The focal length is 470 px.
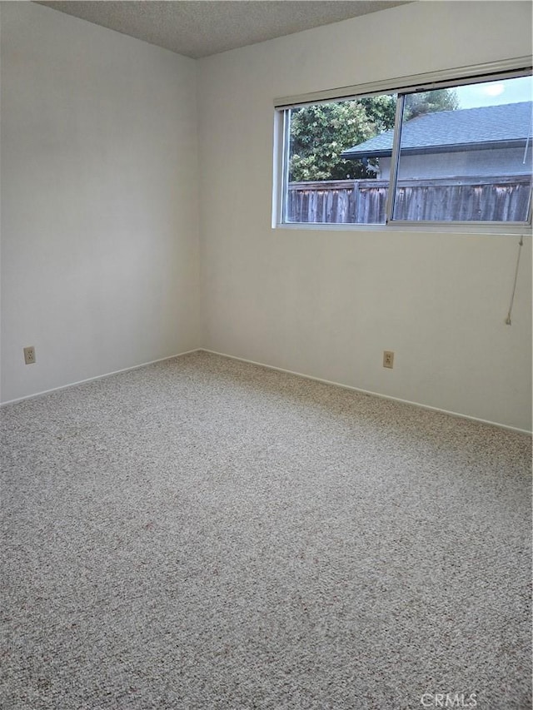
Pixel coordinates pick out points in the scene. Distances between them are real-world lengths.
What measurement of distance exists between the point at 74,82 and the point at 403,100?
206 centimetres

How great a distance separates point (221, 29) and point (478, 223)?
2.05 metres

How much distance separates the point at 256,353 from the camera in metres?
3.90

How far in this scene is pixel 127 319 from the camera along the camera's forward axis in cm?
365

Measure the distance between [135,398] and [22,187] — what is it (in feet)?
4.82

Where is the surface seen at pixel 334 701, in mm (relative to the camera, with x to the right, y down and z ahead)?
(176, 897, 1222)

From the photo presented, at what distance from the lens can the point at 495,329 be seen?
271cm

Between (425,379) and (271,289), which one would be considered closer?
(425,379)

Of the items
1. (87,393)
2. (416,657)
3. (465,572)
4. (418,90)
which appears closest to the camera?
(416,657)

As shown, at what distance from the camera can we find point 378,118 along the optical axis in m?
2.98

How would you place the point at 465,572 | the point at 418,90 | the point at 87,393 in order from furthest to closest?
1. the point at 87,393
2. the point at 418,90
3. the point at 465,572

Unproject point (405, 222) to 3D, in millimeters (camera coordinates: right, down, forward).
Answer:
(873, -833, 2969)

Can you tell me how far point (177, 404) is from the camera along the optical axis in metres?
3.08

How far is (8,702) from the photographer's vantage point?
120 centimetres

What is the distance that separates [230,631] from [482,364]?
210cm

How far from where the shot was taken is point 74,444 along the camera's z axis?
251 cm

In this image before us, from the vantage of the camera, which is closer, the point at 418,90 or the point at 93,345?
the point at 418,90

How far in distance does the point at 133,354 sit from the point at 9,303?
1.03 meters

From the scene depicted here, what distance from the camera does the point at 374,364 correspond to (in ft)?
10.6

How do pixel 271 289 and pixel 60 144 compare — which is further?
pixel 271 289

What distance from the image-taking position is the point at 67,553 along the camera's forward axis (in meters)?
1.73

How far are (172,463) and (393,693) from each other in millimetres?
1423

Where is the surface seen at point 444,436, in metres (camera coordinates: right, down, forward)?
(1.01, 0.46, 2.68)
